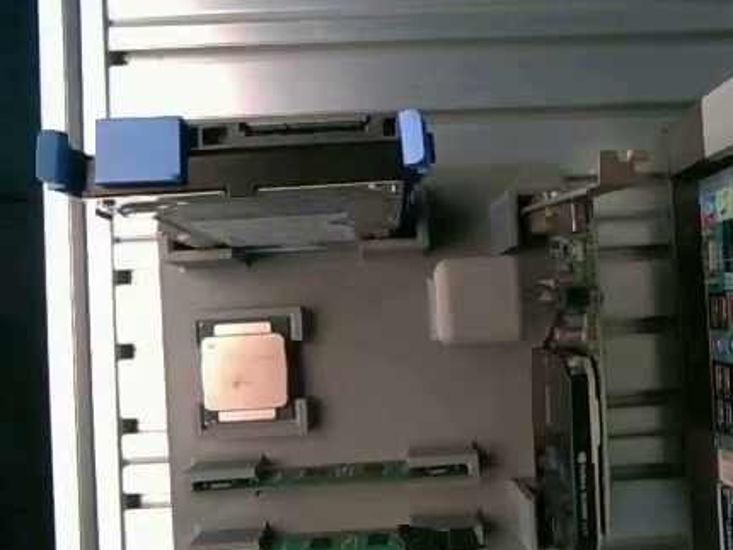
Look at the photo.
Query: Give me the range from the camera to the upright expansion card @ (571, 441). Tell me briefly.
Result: From where the picture was taken, the upright expansion card @ (571, 441) is about 0.275 meters away.
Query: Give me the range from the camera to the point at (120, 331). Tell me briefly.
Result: From where the picture was taken, the point at (120, 331) is about 0.366 meters away.
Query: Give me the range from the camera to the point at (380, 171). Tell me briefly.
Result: From where the picture was taken, the point at (380, 171) is about 0.207 meters away.
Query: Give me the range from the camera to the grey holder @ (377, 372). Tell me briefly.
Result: From where the picture was taken, the grey holder @ (377, 372) is about 0.351 meters away.
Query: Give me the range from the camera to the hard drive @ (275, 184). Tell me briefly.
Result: From where the picture was taken, the hard drive @ (275, 184) is about 0.209 meters away.
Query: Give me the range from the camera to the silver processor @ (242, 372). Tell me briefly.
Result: From where the picture was taken, the silver processor @ (242, 372) is about 0.340 meters away.
